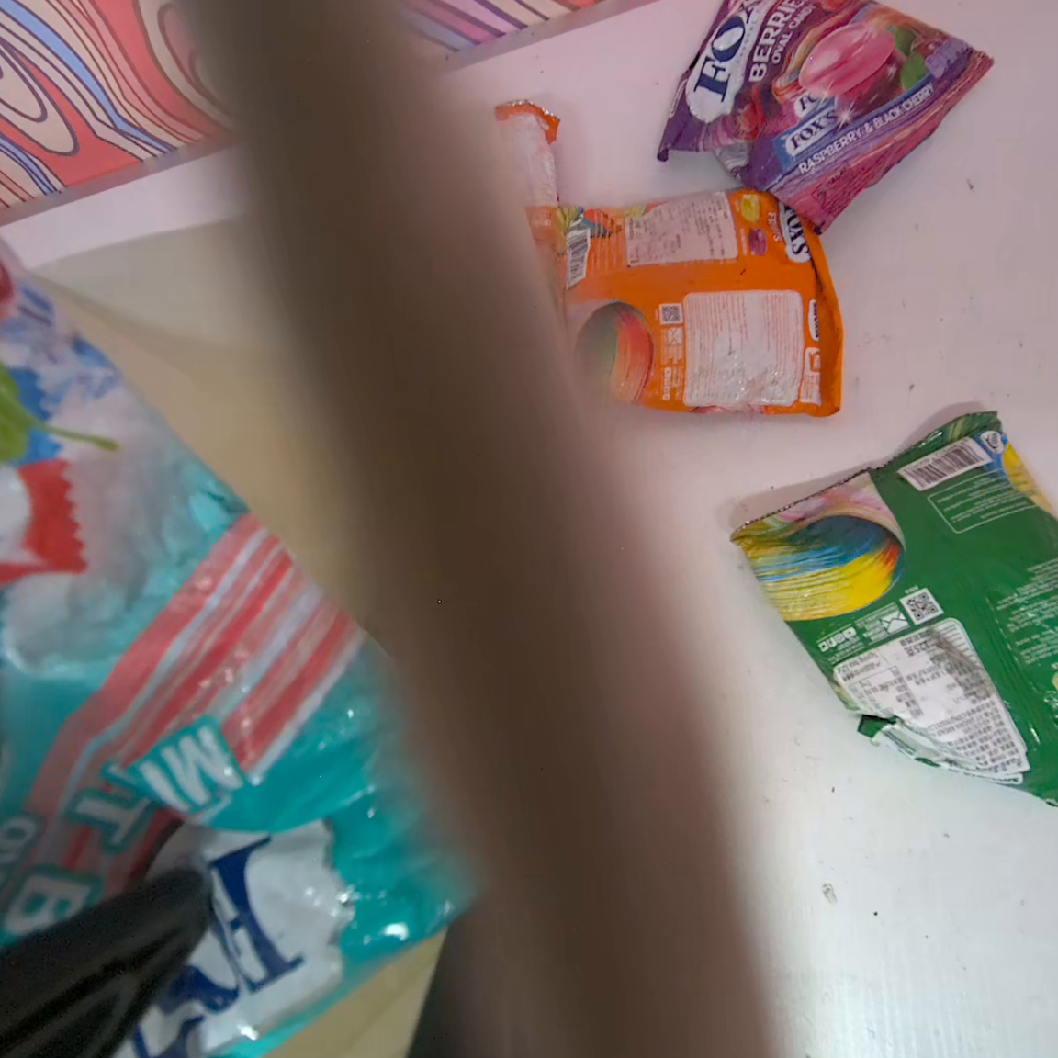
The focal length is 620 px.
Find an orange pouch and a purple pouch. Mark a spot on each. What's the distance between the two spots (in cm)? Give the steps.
Orange pouch: pixel (692, 300), depth ≈ 33.1 cm
Purple pouch: pixel (816, 98), depth ≈ 32.6 cm
Gap in the image plane ≈ 11.7 cm
Depth gap = 33.1 − 32.6 = 0.5 cm
Total distance = √(gap in the image plane² + depth gap²) = √(11.7² + 0.5²) = 11.7 cm
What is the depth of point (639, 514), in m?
0.35
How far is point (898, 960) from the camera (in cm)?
27.9
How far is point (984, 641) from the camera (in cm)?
26.3
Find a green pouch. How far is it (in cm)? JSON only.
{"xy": [1000, 617], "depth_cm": 26.4}
